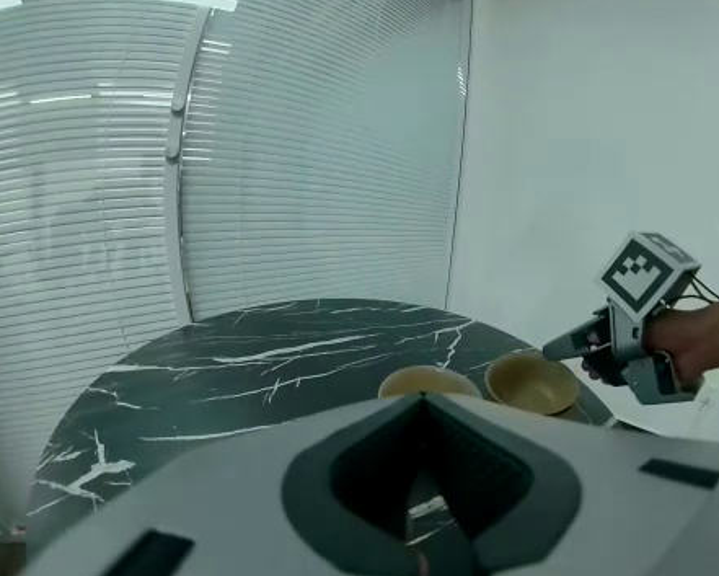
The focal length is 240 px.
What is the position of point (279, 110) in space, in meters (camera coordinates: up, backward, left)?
(0.475, -0.584, 0.240)

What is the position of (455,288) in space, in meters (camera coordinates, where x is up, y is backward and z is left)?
(-0.004, -1.158, -0.475)

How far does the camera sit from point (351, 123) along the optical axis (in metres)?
0.697

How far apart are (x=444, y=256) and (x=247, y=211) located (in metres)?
0.852

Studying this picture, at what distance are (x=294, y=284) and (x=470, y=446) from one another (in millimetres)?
733

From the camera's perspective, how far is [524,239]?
0.866 meters

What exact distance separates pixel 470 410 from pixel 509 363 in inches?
10.70

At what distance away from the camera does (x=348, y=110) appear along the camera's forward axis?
67.7cm

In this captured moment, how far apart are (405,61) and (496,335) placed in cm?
99.9

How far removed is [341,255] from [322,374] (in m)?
0.500

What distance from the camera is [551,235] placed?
2.547 ft

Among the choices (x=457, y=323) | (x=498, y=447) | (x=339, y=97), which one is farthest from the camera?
(x=339, y=97)

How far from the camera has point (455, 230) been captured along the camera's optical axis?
1.107 meters

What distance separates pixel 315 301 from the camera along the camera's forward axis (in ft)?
2.257

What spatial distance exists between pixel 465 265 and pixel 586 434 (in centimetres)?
114.5

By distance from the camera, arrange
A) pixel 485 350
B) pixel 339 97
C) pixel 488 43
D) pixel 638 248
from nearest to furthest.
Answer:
1. pixel 638 248
2. pixel 485 350
3. pixel 339 97
4. pixel 488 43

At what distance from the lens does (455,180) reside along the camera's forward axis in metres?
1.013

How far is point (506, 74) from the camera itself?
745 millimetres

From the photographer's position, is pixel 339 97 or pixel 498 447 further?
pixel 339 97

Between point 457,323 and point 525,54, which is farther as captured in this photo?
point 525,54

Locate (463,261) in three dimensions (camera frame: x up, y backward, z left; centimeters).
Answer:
(12.3, -109.8, -49.7)

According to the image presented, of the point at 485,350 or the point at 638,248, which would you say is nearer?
the point at 638,248

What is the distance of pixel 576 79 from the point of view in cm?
54.0
